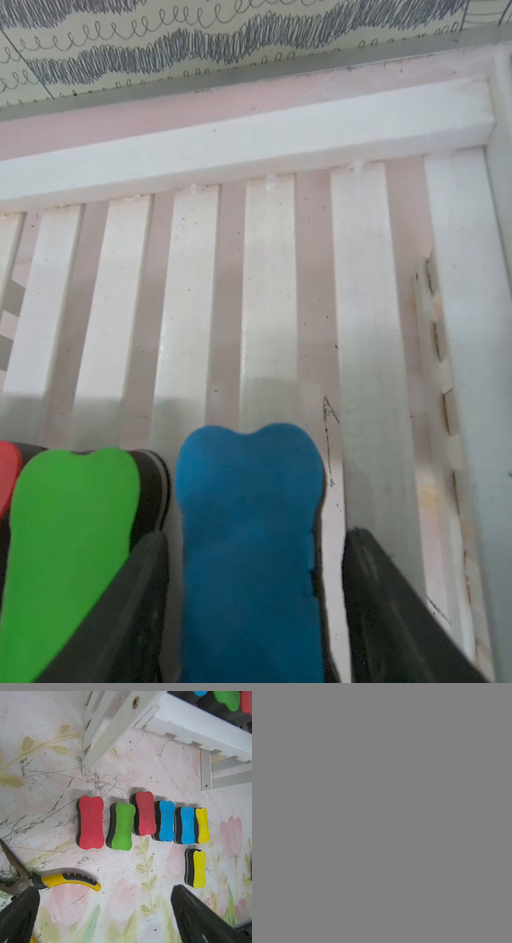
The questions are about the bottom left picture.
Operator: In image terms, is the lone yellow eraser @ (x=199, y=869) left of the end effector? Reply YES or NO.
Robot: NO
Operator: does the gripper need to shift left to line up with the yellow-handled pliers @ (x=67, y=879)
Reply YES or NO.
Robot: YES
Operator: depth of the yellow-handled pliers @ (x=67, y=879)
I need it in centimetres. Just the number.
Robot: 19.2
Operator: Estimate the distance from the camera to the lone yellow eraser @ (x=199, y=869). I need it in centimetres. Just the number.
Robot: 29.0
